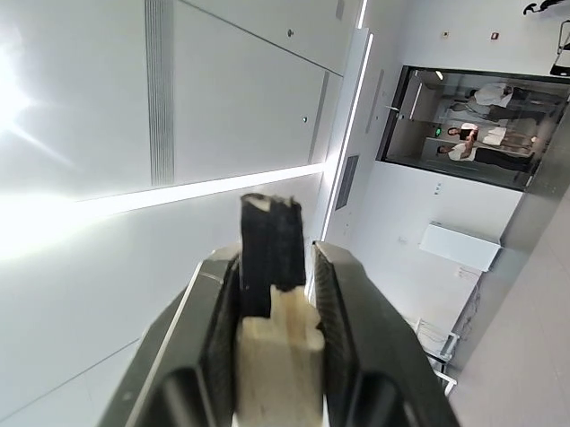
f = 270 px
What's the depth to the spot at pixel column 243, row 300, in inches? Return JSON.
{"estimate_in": 2.8}
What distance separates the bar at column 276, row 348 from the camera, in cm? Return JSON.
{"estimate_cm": 6.6}
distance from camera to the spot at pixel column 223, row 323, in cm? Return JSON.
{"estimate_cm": 6.1}
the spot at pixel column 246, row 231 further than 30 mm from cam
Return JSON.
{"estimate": true}
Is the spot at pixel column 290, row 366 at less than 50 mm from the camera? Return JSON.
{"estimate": false}
